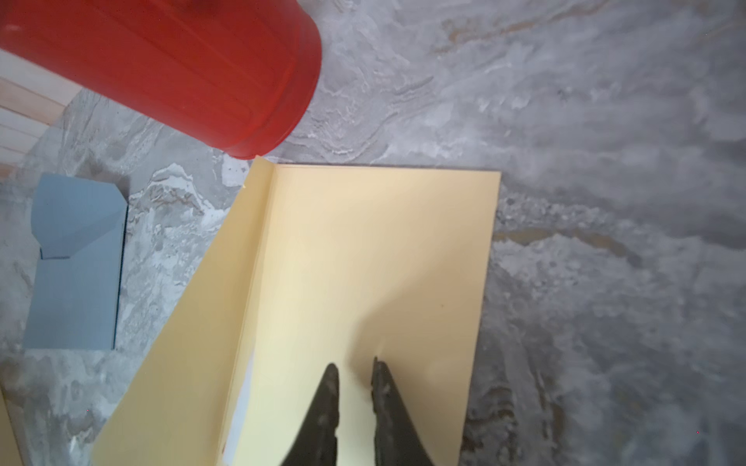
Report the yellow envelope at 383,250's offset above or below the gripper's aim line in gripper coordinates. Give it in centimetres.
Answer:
Up 3.2 cm
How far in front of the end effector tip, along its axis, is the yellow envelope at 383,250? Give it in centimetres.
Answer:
About 3.2 cm
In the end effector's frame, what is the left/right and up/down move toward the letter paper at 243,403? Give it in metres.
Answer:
Left 0.058 m; down 0.042 m
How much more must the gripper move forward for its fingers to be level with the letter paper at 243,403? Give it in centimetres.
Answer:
About 1.7 cm
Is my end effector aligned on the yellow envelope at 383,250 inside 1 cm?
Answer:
No
